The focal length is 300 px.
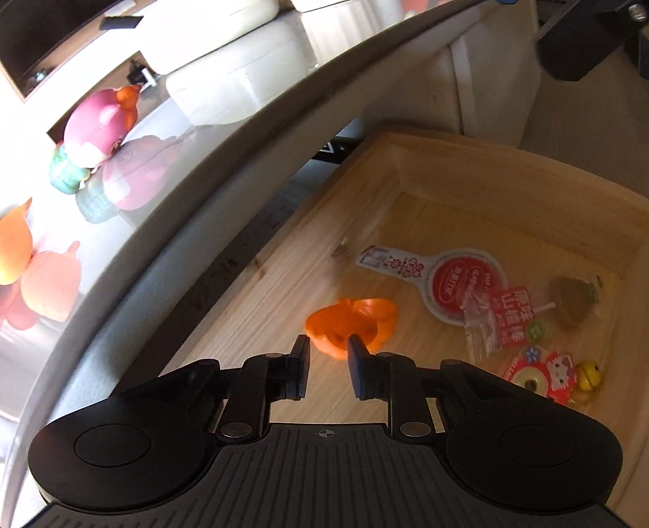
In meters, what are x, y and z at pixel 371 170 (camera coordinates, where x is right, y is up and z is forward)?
(0.033, 0.070, 0.211)

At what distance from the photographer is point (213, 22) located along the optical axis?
0.752 feet

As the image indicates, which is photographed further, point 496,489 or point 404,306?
point 404,306

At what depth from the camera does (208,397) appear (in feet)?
0.256

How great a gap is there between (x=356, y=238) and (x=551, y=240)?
0.143 metres

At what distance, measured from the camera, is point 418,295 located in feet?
0.601

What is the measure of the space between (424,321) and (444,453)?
127 mm

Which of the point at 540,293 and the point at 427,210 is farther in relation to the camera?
the point at 427,210

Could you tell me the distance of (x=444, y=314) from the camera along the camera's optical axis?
6.67 inches

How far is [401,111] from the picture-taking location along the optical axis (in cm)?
19.6

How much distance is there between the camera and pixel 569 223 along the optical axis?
147 millimetres

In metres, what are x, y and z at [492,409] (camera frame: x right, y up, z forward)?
(0.042, -0.036, 0.062)

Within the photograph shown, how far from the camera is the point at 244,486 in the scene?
4.3 cm

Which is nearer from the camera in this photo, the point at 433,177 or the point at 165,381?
the point at 165,381

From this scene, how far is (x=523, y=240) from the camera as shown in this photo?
6.82 inches

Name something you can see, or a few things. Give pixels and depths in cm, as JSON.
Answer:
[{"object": "small orange toy", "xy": [352, 325], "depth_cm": 14.6}, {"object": "wooden drawer", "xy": [507, 178], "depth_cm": 16.3}]

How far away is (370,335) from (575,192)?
0.151 metres

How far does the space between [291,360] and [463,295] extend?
0.118 m
